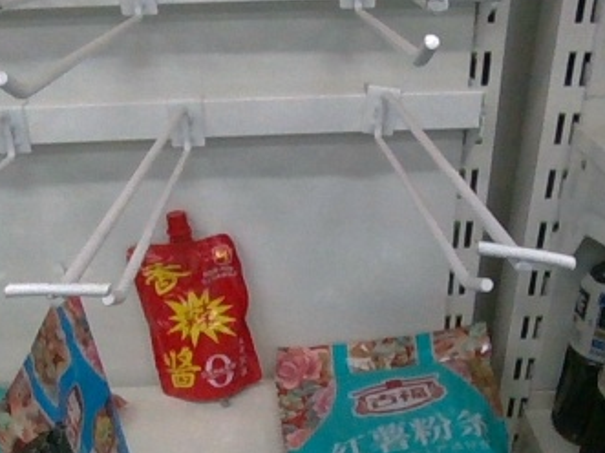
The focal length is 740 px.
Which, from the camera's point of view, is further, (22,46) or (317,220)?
(317,220)

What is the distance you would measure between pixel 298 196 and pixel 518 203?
201mm

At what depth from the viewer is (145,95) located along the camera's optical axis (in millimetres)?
561

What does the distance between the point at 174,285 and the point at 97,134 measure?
5.86 inches

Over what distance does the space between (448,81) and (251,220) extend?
195 millimetres

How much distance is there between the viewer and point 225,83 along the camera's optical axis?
564 mm

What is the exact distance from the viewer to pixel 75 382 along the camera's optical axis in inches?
15.67

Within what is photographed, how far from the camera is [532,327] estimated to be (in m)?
0.70

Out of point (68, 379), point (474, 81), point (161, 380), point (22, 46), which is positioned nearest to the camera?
point (68, 379)

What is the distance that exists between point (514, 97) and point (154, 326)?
0.37 m

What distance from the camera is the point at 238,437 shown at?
614 millimetres

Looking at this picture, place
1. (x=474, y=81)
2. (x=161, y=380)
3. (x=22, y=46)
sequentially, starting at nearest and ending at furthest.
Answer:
(x=22, y=46)
(x=474, y=81)
(x=161, y=380)

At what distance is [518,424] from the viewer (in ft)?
2.41

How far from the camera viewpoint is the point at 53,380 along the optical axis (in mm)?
372

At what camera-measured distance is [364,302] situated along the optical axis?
0.67m

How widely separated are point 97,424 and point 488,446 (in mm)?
282

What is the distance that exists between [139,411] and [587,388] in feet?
1.31

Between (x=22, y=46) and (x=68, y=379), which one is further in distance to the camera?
(x=22, y=46)

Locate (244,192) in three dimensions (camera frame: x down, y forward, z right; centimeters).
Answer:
(-2.7, 61.2, -4.8)

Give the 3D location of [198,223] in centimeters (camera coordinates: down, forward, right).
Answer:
(-0.1, 62.2, -8.8)

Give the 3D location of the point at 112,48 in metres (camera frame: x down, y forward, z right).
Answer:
(-0.129, 0.546, -0.138)

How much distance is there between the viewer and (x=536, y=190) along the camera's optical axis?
639mm

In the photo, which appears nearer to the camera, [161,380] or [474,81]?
[474,81]
